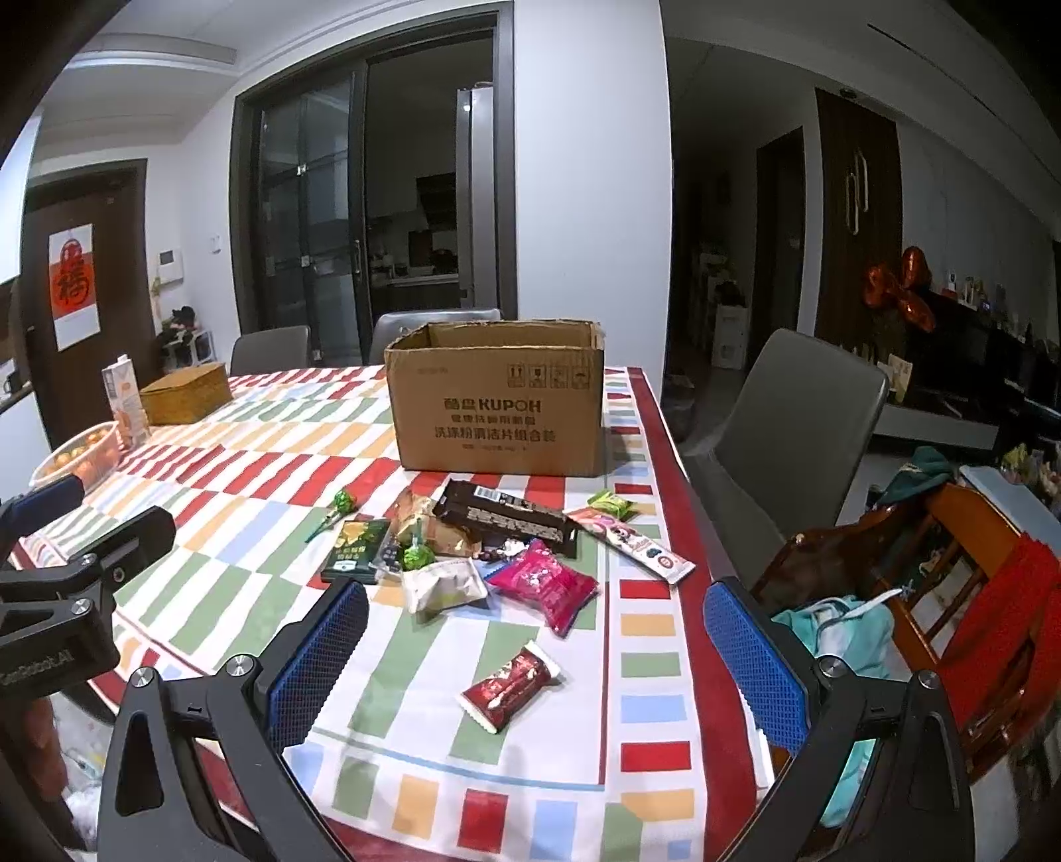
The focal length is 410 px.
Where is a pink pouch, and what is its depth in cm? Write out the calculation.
Position in the image: (536, 579)
Endpoints: (512, 560), (579, 610)
Size in the image = √((579 - 512)² + (610 - 560)²) = 84 px
Actual size ≈ 6.4 cm
Depth = focal length × actual size / size in the image = 410 × 6.4 / 84 = 31.2 cm
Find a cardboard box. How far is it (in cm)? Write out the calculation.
Position in the image: (506, 396)
Endpoints: (390, 398), (601, 398)
Size in the image = 601 - 390 = 211 px
Actual size ≈ 22.8 cm
Depth = focal length × actual size / size in the image = 410 × 22.8 / 211 = 44.3 cm
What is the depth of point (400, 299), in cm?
354.0
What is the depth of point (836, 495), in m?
0.551
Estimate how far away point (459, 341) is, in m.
0.536
